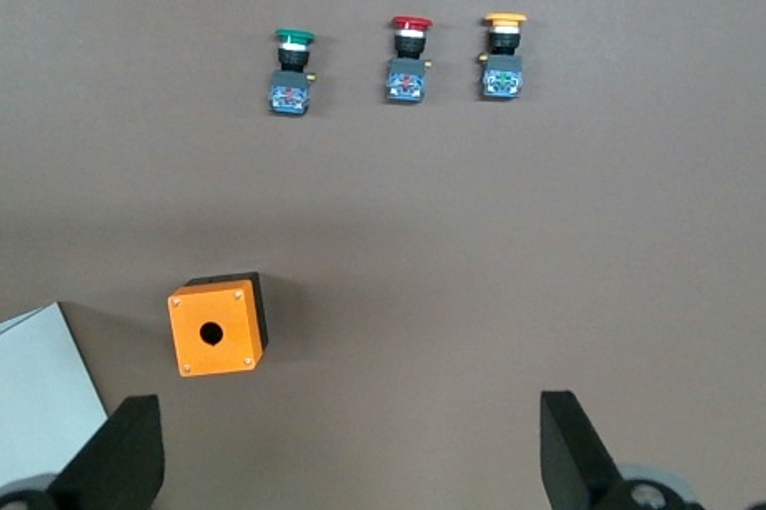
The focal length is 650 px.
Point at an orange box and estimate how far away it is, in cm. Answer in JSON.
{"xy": [217, 312], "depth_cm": 59.1}
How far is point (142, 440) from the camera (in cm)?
13.9
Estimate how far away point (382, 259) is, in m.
0.647
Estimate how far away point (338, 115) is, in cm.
63.3
